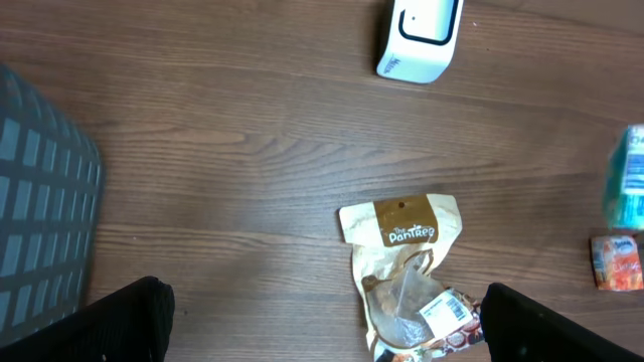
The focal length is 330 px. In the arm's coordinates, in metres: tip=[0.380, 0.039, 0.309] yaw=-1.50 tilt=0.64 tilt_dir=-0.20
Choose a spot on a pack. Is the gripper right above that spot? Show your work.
Pack: pixel (628, 181)
Spot straight below the gripper: (271, 249)
Error right in the picture ≈ 0.269 m
Error up in the picture ≈ 0.061 m
Picture right, in the arm's axes = (cos(yaw), sin(yaw)) = (cos(-1.50), sin(-1.50)) = (0.071, -0.997)
Picture up, in the arm's axes = (-sin(yaw), cos(yaw)) = (0.997, 0.071)
Move = error right * picture right + error up * picture up = 0.269 * (0.071, -0.997) + 0.061 * (0.997, 0.071) = (0.080, -0.264) m
New position = tip + move = (0.380, 0.039) + (0.080, -0.264) = (0.460, -0.225) m
Distance to move = sqrt(0.080^2 + (-0.264)^2) = 0.276 m
Lined up (within 0.02 m)? 0.276 >= 0.02, so no
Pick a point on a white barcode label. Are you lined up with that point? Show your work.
White barcode label: pixel (446, 312)
Spot straight below the gripper: (271, 249)
Error right in the picture ≈ 0.195 m
Error up in the picture ≈ -0.068 m
Picture right, in the arm's axes = (cos(yaw), sin(yaw)) = (cos(-1.50), sin(-1.50)) = (0.071, -0.997)
Picture up, in the arm's axes = (-sin(yaw), cos(yaw)) = (0.997, 0.071)
Move = error right * picture right + error up * picture up = 0.195 * (0.071, -0.997) + (-0.068) * (0.997, 0.071) = (-0.054, -0.199) m
New position = tip + move = (0.380, 0.039) + (-0.054, -0.199) = (0.326, -0.160) m
Distance to move = sqrt((-0.054)^2 + (-0.199)^2) = 0.206 m
Lined up (within 0.02 m)? 0.206 >= 0.02, so no
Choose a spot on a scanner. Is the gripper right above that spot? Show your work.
Scanner: pixel (421, 37)
Spot straight below the gripper: (271, 249)
Error right in the picture ≈ 0.174 m
Error up in the picture ≈ 0.264 m
Picture right, in the arm's axes = (cos(yaw), sin(yaw)) = (cos(-1.50), sin(-1.50)) = (0.071, -0.997)
Picture up, in the arm's axes = (-sin(yaw), cos(yaw)) = (0.997, 0.071)
Move = error right * picture right + error up * picture up = 0.174 * (0.071, -0.997) + 0.264 * (0.997, 0.071) = (0.276, -0.155) m
New position = tip + move = (0.380, 0.039) + (0.276, -0.155) = (0.656, -0.116) m
Distance to move = sqrt(0.276^2 + (-0.155)^2) = 0.317 m
Lined up (within 0.02 m)? 0.317 >= 0.02, so no
